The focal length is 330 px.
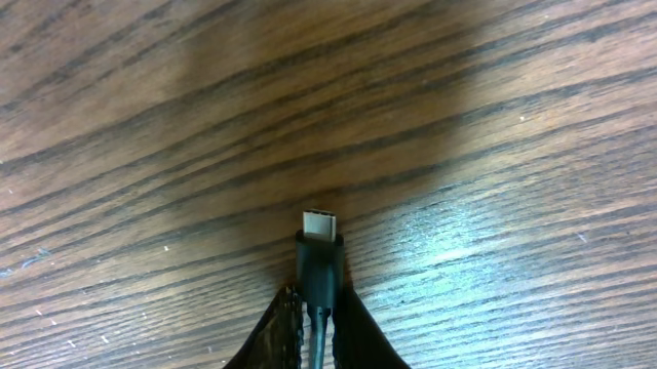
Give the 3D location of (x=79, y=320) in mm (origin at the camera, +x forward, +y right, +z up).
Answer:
(106, -79, -44)

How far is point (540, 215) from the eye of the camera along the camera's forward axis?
82 mm

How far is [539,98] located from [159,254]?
102mm

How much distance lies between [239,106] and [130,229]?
1.87 inches

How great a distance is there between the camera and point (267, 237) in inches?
3.48

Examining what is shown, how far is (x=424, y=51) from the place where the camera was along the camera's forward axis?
6.7 centimetres

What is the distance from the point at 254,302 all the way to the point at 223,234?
25mm

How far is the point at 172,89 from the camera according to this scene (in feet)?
0.239

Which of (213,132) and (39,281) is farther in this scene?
(39,281)

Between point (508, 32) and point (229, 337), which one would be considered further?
point (229, 337)

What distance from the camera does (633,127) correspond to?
0.234 feet

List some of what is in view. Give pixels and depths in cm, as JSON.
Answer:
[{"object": "charger", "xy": [319, 263], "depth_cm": 8.5}]

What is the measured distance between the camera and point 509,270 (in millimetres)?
89

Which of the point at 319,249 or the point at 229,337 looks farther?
the point at 229,337

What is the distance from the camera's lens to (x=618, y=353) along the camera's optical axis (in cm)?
10.0

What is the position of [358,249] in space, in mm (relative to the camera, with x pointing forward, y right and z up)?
(89, 9, -18)

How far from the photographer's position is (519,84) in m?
0.069

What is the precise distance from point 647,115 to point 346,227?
2.74 inches
